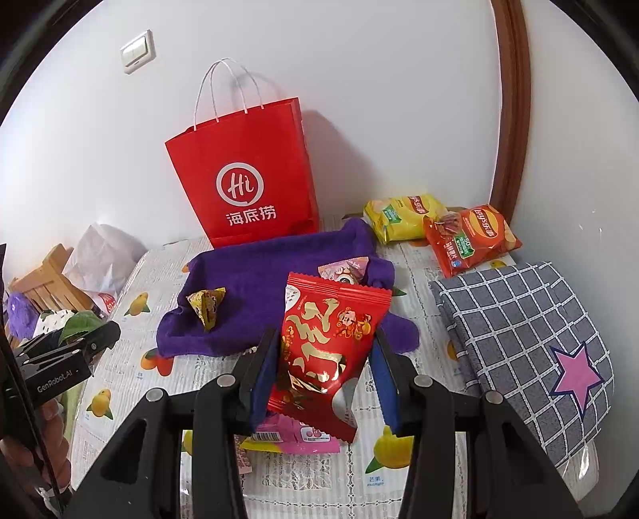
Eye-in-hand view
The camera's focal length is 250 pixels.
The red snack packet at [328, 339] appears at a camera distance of 105 mm.
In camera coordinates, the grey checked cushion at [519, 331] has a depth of 253 mm.
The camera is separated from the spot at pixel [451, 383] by 255 mm.
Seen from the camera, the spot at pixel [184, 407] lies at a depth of 63 mm.
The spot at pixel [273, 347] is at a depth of 101 mm.
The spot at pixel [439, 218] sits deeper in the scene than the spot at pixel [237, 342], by 89 mm.
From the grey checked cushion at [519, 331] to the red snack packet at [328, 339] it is 311 mm.
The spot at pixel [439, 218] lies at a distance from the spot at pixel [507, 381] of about 291 mm.
